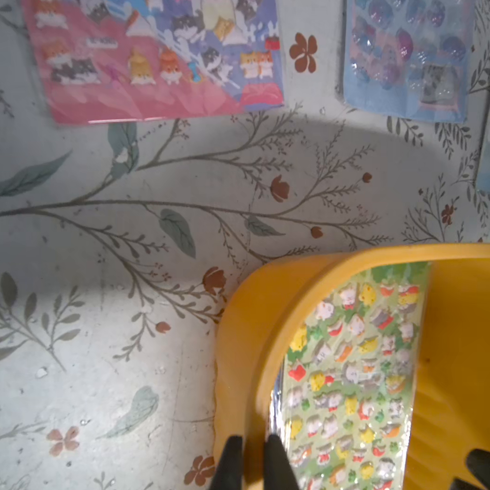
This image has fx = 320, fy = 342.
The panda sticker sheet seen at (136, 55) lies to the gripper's left.
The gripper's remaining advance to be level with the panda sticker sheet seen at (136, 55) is 78 mm.
